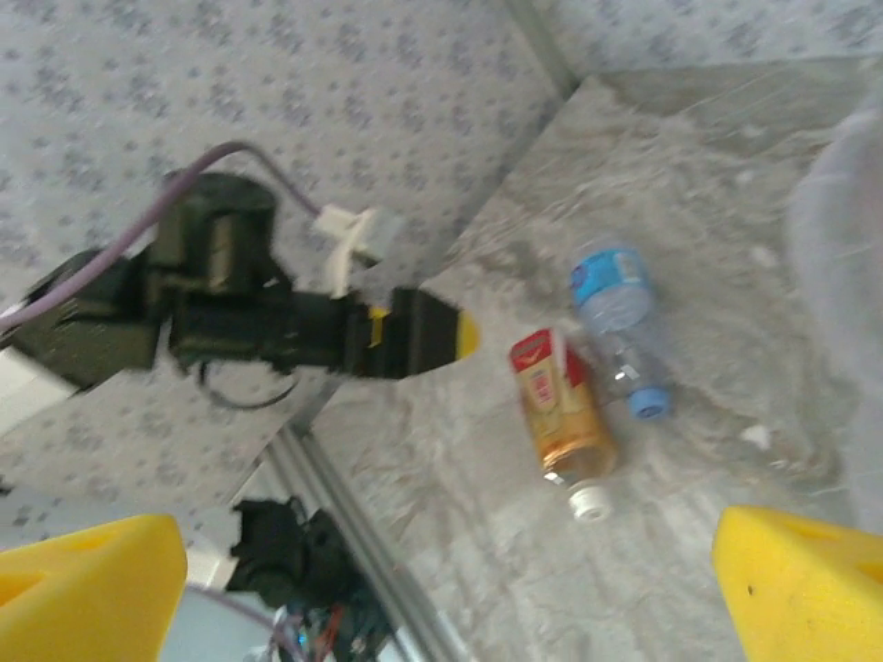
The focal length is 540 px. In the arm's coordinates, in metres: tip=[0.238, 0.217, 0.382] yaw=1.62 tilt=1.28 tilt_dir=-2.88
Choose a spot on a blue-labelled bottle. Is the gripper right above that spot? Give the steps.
Blue-labelled bottle: pixel (621, 324)
Where the gripper would land: below the image
Gap right in the image ≈ -0.020 m
Gap up in the image ≈ 0.318 m
Image right, in the arm's axes = (cos(yaw), sin(yaw)) = (cos(1.62), sin(1.62)) = (-0.049, 0.999)
Image up, in the arm's axes = (-sin(yaw), cos(yaw)) = (-0.999, -0.049)
Move = gap right * image right + gap up * image up = -0.020 * (-0.049, 0.999) + 0.318 * (-0.999, -0.049) = (-0.317, -0.036) m
Goal = tip + move = (0.238, 0.217) + (-0.317, -0.036) = (-0.079, 0.181) m
Length of the move = sqrt((-0.317)^2 + (-0.036)^2) = 0.319 m
Lined up (within 0.02 m)? 0.319 >= 0.02, so no
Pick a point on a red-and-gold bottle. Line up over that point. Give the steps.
Red-and-gold bottle: pixel (559, 407)
Where the gripper would land: below the image
Gap right in the image ≈ -0.088 m
Gap up in the image ≈ 0.240 m
Image right, in the arm's axes = (cos(yaw), sin(yaw)) = (cos(1.62), sin(1.62)) = (-0.049, 0.999)
Image up, in the arm's axes = (-sin(yaw), cos(yaw)) = (-0.999, -0.049)
Move = gap right * image right + gap up * image up = -0.088 * (-0.049, 0.999) + 0.240 * (-0.999, -0.049) = (-0.235, -0.100) m
Goal = tip + move = (0.238, 0.217) + (-0.235, -0.100) = (0.003, 0.117) m
Length of the move = sqrt((-0.235)^2 + (-0.100)^2) = 0.255 m
Already lined up (within 0.02 m)? 0.255 >= 0.02, so no
